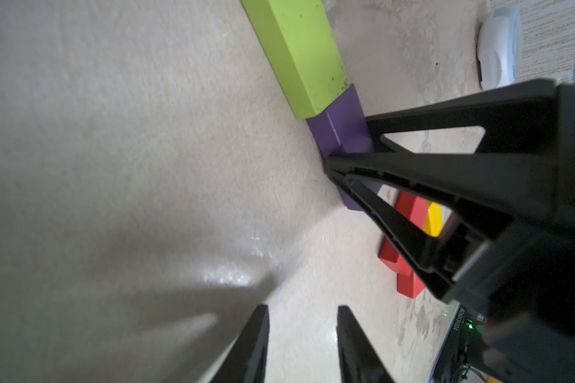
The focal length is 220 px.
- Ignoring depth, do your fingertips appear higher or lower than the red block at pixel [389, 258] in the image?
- lower
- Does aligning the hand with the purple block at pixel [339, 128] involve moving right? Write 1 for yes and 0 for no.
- 1
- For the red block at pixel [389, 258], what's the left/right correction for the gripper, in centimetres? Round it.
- right: 6cm
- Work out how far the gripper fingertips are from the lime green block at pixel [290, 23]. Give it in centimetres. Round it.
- approximately 11cm
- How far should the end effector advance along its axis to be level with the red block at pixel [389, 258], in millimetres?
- approximately 65mm
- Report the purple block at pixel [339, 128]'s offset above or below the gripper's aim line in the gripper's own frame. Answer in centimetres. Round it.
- up: 6cm
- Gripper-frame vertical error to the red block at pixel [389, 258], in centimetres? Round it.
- down: 3cm
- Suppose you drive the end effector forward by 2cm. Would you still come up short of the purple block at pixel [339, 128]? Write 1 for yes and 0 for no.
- 1
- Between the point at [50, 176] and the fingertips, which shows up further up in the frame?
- the point at [50, 176]
